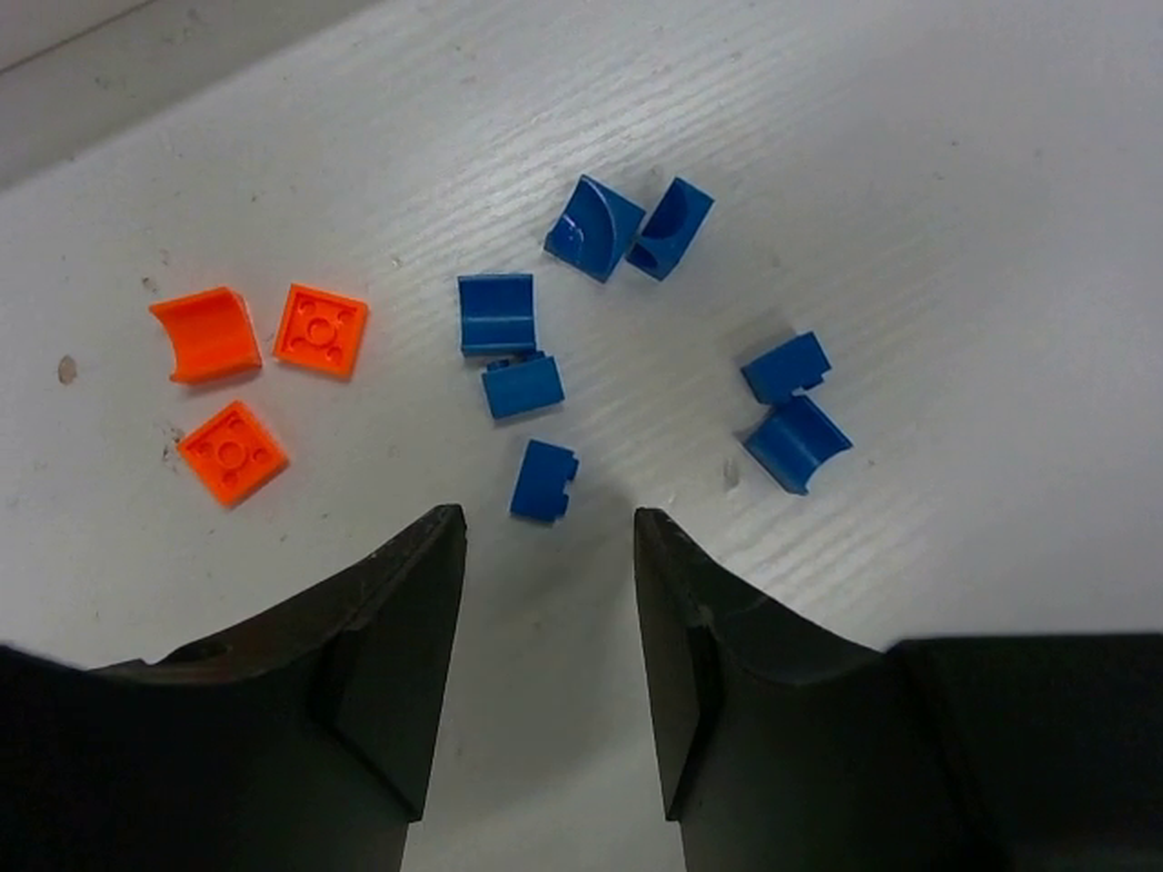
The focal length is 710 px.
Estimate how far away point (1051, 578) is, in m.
0.168
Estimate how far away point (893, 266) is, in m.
0.164
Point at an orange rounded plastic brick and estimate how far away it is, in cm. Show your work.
Location: (231, 453)
Endpoints: (209, 422), (258, 487)
Apparent size = √((258 - 209)² + (487 - 422)²) = 81 px
True size ≈ 1.7 cm
Depth = focal length · true size / apparent size = 710 · 1.7 / 81 = 14.9 cm
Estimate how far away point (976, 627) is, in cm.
16.6
